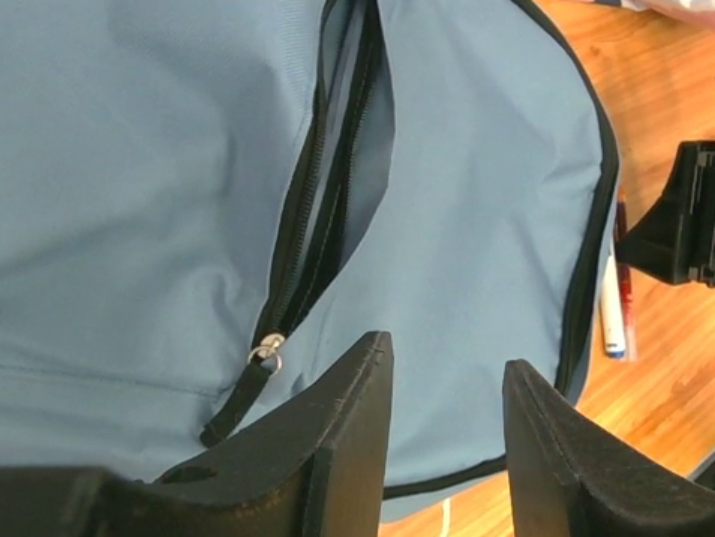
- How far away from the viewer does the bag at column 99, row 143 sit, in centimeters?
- Close to 24.1 cm.
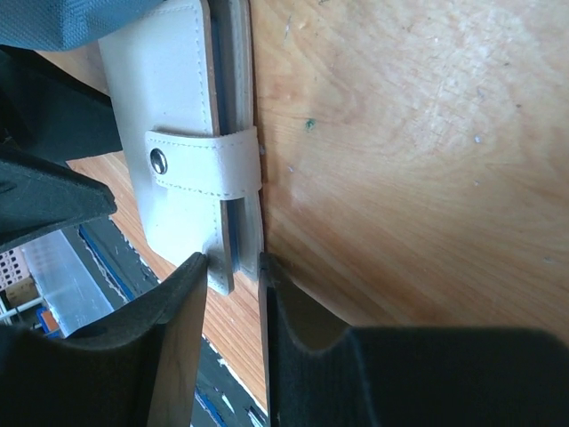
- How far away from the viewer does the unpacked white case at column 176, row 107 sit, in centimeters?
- Close to 12.8 cm.
